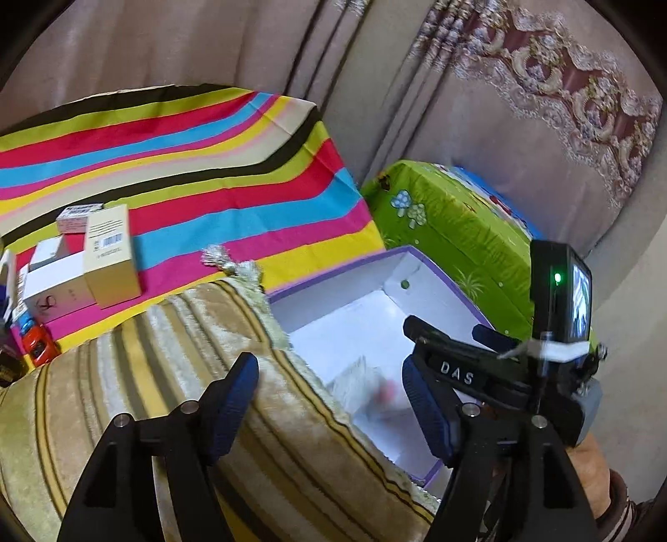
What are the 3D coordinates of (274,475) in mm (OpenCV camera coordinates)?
(-25, 86, 92)

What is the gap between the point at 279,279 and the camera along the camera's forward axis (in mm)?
279

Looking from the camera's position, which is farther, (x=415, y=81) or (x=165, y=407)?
(x=415, y=81)

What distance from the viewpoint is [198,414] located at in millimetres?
67

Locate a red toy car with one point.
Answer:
[38, 345]

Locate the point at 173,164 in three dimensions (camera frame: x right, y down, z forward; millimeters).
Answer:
(-295, -230, 378)

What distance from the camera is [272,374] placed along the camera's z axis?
13.6 centimetres

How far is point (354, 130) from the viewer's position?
0.875 metres

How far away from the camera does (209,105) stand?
49.6cm

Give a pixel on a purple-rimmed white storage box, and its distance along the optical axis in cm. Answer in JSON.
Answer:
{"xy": [333, 277], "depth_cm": 31.5}

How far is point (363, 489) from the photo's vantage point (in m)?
0.098

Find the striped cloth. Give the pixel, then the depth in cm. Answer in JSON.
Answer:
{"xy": [208, 174], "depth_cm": 38.7}

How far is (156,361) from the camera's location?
0.112 meters

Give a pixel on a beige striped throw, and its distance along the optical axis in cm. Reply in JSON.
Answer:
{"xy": [166, 375], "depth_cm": 10.8}

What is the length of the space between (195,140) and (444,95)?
0.864 metres

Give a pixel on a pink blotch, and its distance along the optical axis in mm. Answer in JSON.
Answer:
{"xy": [388, 392], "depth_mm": 316}

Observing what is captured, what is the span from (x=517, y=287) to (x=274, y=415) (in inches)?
21.91

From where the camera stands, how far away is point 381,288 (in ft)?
1.601

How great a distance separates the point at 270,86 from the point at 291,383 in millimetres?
760

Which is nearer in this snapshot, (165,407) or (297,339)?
(165,407)

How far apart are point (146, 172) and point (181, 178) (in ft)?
0.256
